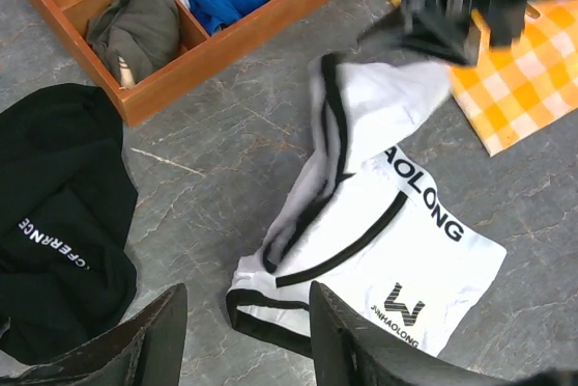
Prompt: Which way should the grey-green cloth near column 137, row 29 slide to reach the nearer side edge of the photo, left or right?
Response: left

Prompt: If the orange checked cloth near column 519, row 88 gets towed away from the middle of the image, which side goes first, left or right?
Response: right

